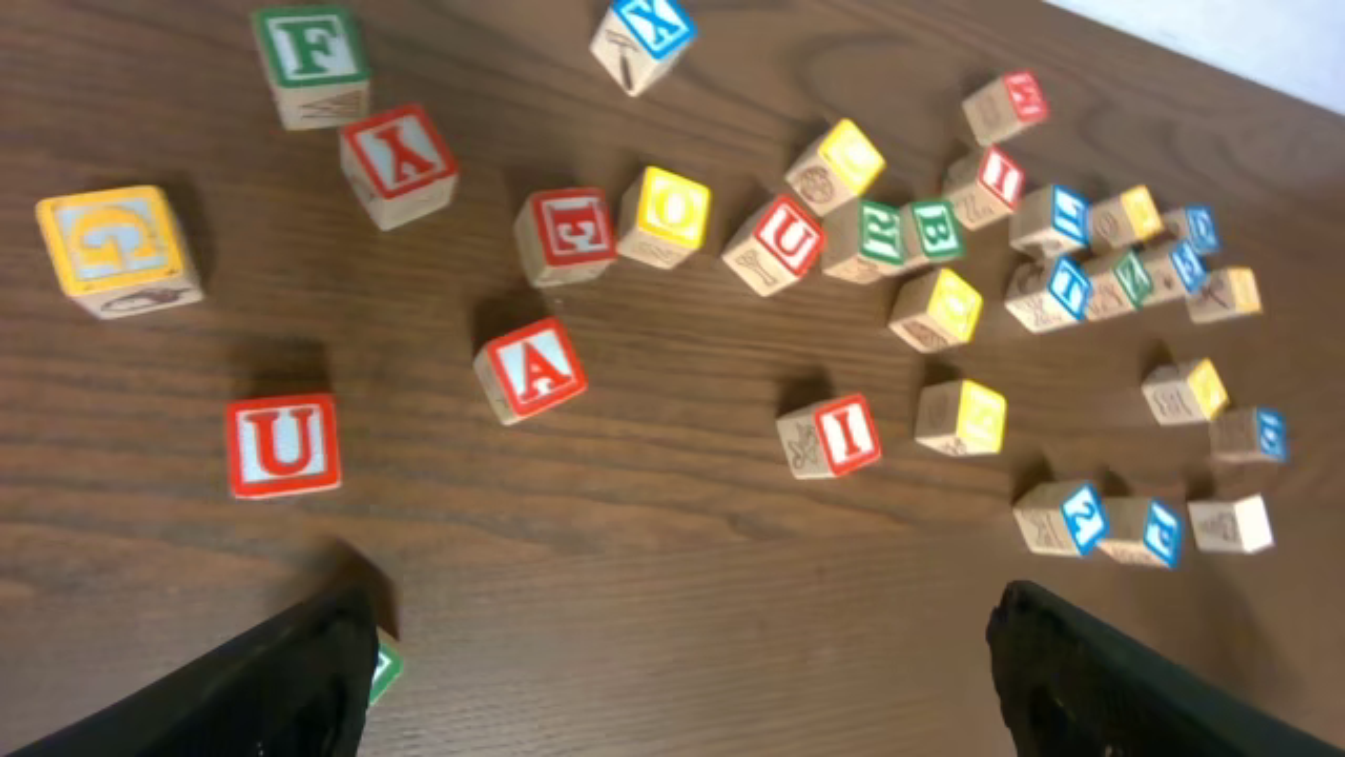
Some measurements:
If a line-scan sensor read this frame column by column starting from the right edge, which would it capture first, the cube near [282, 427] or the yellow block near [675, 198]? the yellow block
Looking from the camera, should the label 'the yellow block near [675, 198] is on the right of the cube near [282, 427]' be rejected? no
